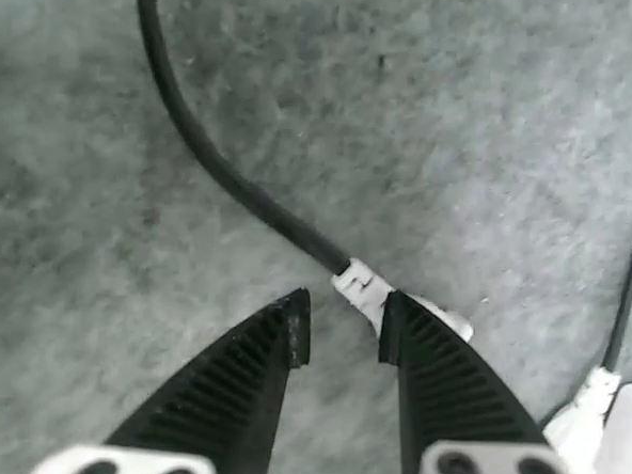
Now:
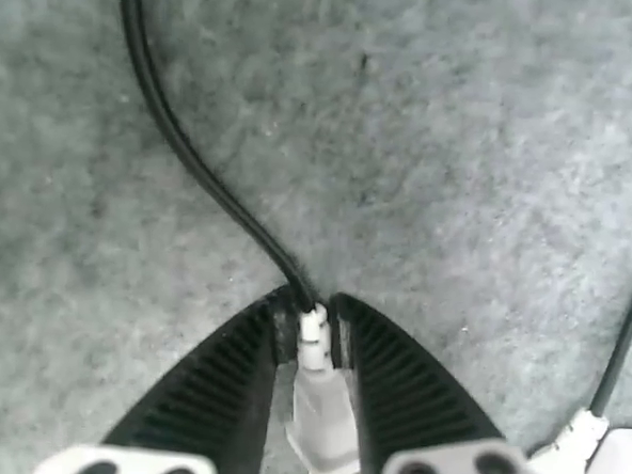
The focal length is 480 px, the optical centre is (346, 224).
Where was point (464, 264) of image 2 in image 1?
[481, 239]
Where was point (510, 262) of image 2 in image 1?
[521, 233]
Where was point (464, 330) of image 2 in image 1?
[485, 301]
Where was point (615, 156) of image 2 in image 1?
[604, 129]
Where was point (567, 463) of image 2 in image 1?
[587, 422]
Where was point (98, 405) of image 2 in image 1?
hidden
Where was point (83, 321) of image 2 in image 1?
[140, 324]
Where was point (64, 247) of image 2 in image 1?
[121, 255]
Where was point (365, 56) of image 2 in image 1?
[381, 56]
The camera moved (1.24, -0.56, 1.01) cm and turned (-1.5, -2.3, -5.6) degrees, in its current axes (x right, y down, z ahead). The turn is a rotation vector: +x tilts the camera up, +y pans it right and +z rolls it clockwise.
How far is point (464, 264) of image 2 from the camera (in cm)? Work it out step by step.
In image 1: (481, 239)
Lens distortion: small
With the camera's turn undone = (481, 239) rotated by (1.5, 2.3, 5.6) degrees = (500, 241)
Disparity in x = 500 - 464 = 36 px
Pixels from centre = 500 - 346 = 154 px
Depth = (focal length * move right - pixels from centre * move ahead) / disparity = (480 * 1.24 - 154 * 1.01) / 36 = (595.2 - 155.54) / 36 = 439.66 / 36 = 12.2 cm
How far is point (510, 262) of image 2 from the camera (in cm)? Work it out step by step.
In image 1: (521, 233)
Lens distortion: small
With the camera's turn undone = (521, 233) rotated by (1.5, 2.3, 5.6) degrees = (542, 239)
Disparity in x = 542 - 510 = 32 px
Pixels from centre = 542 - 346 = 196 px
Depth = (focal length * move right - pixels from centre * move ahead) / disparity = (480 * 1.24 - 196 * 1.01) / 32 = (595.2 - 197.96) / 32 = 397.24 / 32 = 12.4 cm
